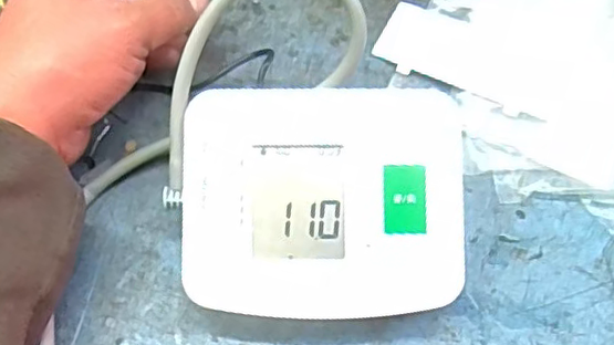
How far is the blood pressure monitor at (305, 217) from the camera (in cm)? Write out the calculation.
Opposite edges: (180, 199), (463, 199)
True span ≈ 13.8 cm
Span in the image = 463 − 180 = 283 px
Focal length ≈ 690 px
Distance from the camera = focal length × true span ÷ span in the image = 690 × 13.8 ÷ 283 = 33.6 cm
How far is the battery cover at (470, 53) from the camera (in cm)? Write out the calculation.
Opposite edges: (382, 29), (563, 92)
True span ≈ 11.1 cm
Span in the image = √((563 − 382)² + (92 − 29)²) = 192 px
Distance from the camera = focal length × true span ÷ span in the image = 690 × 11.1 ÷ 192 = 39.9 cm
